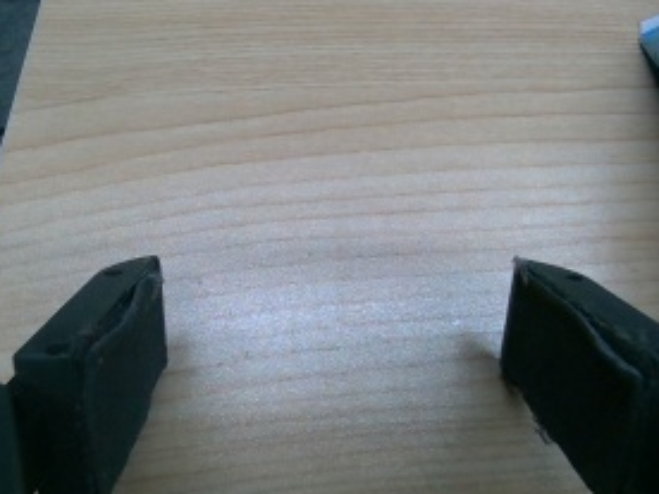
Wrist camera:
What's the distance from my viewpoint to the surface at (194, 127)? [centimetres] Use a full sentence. From where the picture was taken, the surface at (194, 127) is about 13.5 cm away.
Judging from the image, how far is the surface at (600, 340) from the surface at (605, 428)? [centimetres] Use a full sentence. A string stretched from the surface at (600, 340) to the surface at (605, 428) would measure 1.2 cm.
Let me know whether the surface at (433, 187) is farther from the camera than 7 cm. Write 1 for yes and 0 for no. 1
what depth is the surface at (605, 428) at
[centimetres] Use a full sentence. The distance from the camera to the surface at (605, 428) is 7.1 cm.
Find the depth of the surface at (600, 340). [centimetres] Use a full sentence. From where the picture was taken, the surface at (600, 340) is about 7.2 cm away.
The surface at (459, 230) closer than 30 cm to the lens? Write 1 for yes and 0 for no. 1
